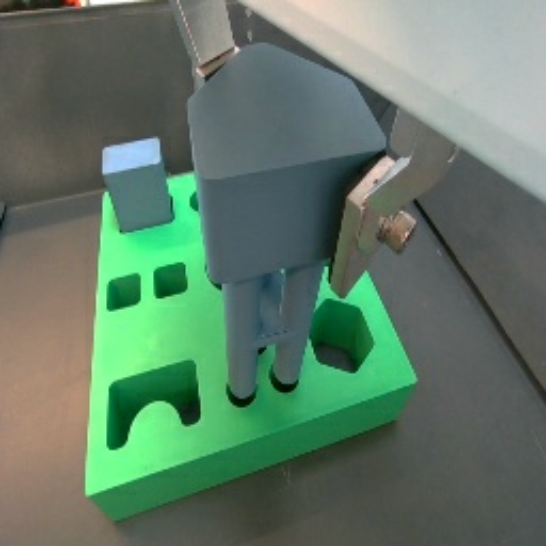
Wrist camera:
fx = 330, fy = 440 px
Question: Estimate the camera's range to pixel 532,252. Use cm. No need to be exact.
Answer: 31

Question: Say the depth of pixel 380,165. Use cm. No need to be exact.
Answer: 11

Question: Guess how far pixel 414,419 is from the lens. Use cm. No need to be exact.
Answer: 28

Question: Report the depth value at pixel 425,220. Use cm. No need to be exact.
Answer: 41

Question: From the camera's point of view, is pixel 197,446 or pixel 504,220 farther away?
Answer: pixel 504,220

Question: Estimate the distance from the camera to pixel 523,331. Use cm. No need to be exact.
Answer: 30

